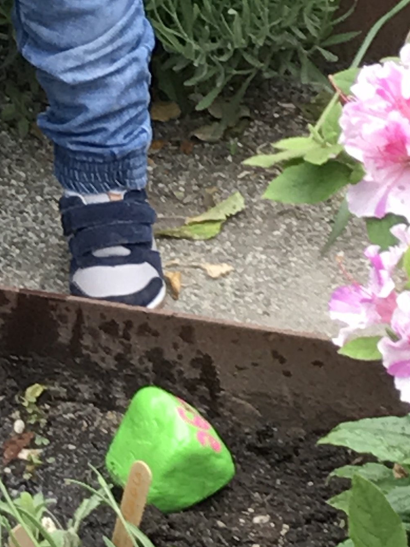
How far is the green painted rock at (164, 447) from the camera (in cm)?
162.2
